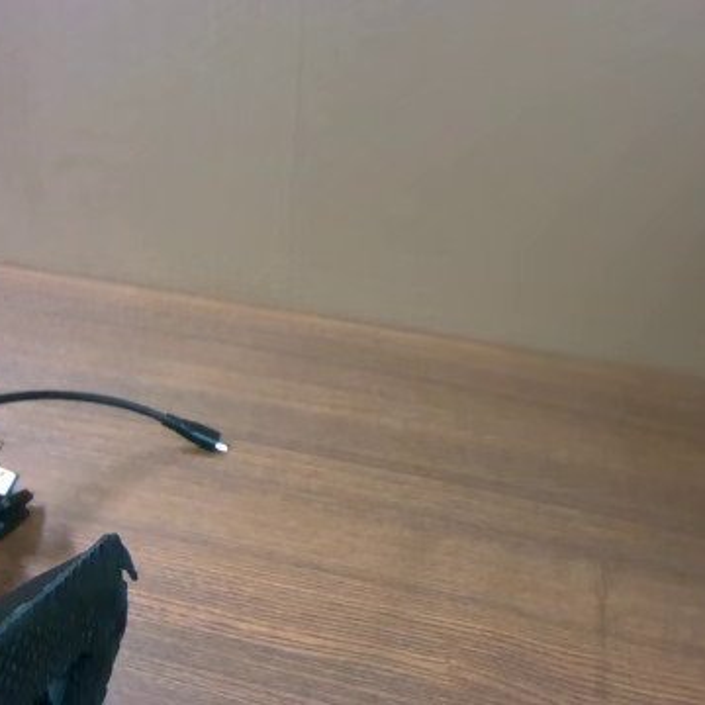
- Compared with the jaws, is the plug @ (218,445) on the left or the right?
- Left
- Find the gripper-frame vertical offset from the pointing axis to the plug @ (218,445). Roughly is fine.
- 163 millimeters down
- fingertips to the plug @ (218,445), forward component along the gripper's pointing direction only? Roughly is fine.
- 288 millimeters
